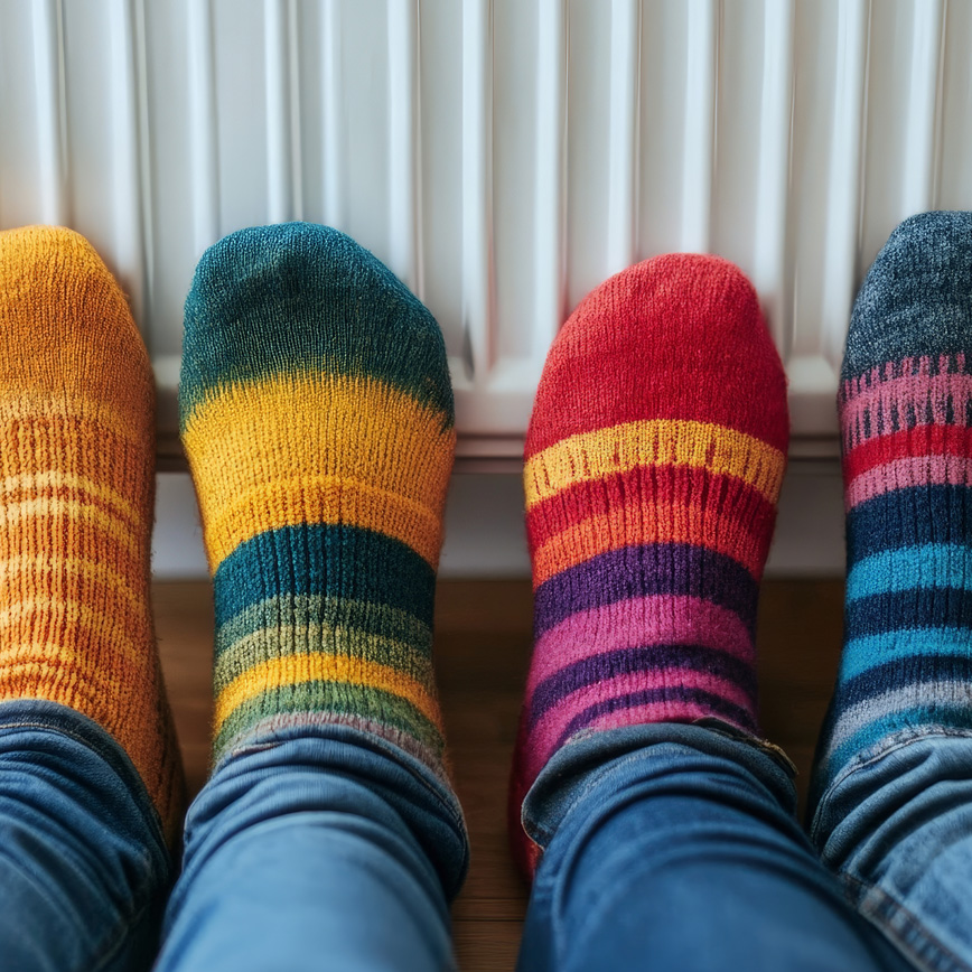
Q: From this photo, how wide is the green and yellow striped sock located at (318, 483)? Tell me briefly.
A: Around 0.092 m across.
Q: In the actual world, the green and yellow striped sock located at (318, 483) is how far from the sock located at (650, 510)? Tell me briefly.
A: About 0.122 m, straight-line.
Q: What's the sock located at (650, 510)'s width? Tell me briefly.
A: That'd be about 0.091 m.
